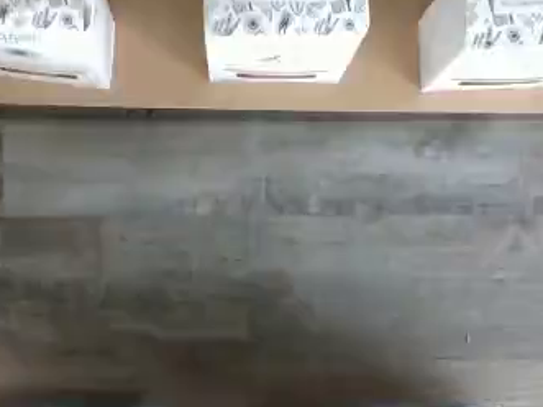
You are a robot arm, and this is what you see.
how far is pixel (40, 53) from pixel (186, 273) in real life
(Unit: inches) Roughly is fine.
about 11 inches
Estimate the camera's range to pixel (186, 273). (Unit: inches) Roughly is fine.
about 39 inches
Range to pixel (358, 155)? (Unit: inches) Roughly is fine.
about 40 inches
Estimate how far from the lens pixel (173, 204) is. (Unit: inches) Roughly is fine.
about 39 inches
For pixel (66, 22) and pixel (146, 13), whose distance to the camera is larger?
pixel (146, 13)
